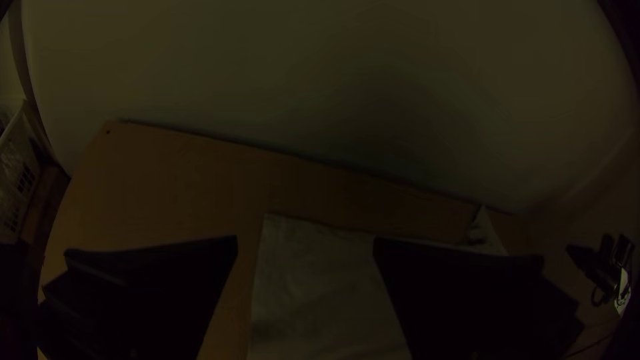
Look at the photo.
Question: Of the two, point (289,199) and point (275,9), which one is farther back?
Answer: Point (289,199).

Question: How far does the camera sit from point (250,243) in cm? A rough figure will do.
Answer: 27 cm.

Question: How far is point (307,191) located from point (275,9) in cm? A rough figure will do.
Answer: 25 cm.

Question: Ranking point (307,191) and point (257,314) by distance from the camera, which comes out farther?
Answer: Point (307,191).

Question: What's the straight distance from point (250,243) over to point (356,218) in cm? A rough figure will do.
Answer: 16 cm.

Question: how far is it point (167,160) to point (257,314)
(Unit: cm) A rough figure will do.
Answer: 24 cm.

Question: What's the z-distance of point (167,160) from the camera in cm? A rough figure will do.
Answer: 29 cm.

